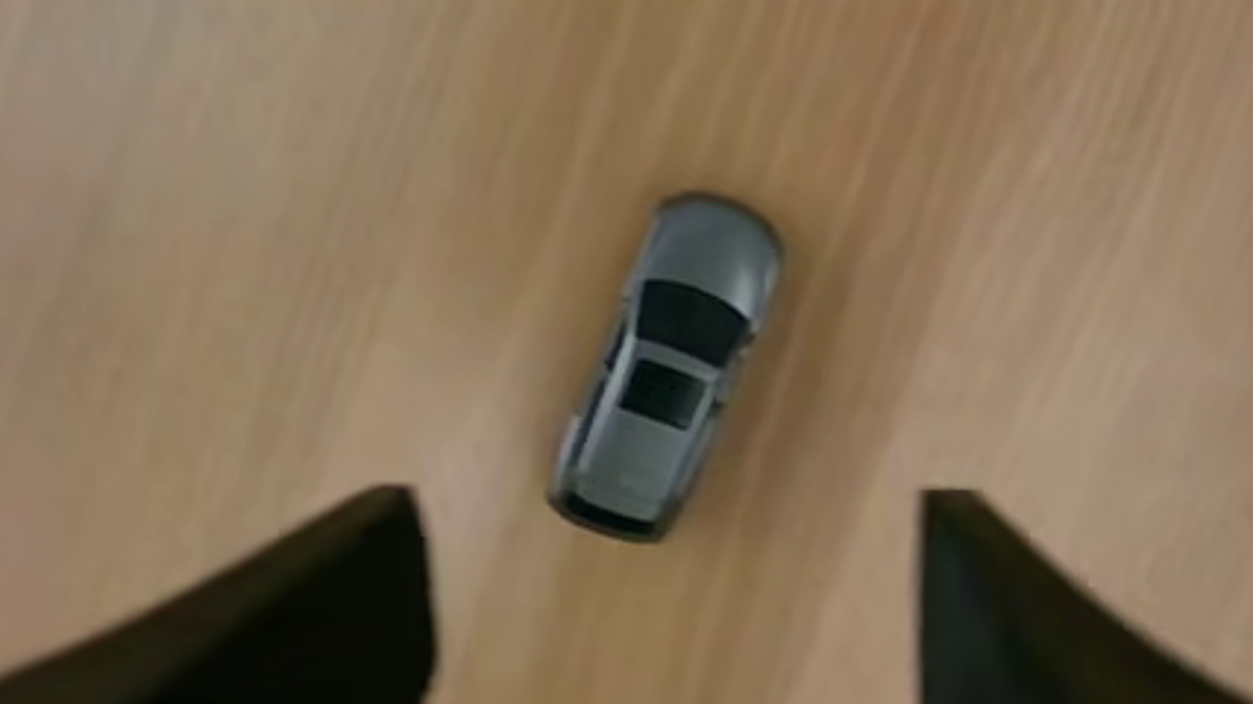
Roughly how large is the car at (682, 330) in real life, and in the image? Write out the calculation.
Actual size ≈ 6.7 cm
Endpoints: (599, 529), (736, 202)
Apparent size = √((736 − 599)² + (529 − 202)²) = 355 px
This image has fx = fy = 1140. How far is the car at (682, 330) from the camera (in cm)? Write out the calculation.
Distance = focal length × actual size / apparent size = 1140 × 6.7 / 355 = 21.5 cm
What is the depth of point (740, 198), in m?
0.233
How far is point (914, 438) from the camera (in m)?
0.239
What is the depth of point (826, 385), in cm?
23.7
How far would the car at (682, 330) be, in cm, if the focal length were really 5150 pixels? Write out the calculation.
Distance = focal length × actual size / apparent size = 5150 × 6.7 / 355 = 97.2 cm
